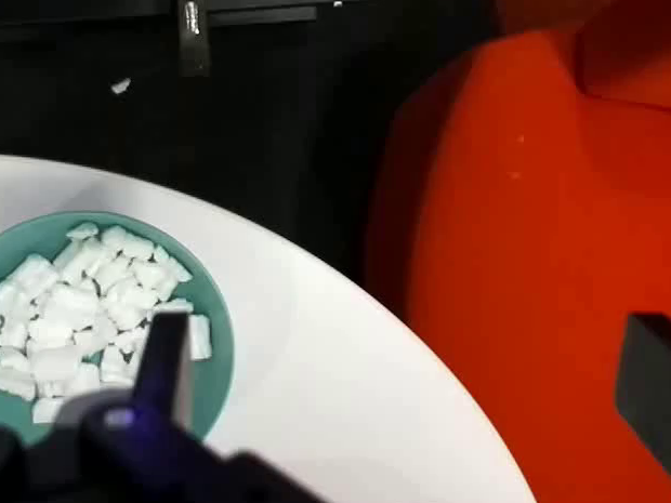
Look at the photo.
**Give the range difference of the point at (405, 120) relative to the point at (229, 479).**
Around 100.5 cm deeper.

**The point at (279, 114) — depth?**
134.5 cm or so.

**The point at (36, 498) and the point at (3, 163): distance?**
Just about 41.6 cm.

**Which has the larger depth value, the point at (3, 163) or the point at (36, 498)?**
The point at (3, 163) is further away.

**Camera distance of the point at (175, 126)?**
130.9 cm or so.

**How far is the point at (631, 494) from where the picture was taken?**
It's about 99.9 cm away.

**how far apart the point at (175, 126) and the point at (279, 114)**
It comes to 17.7 cm.

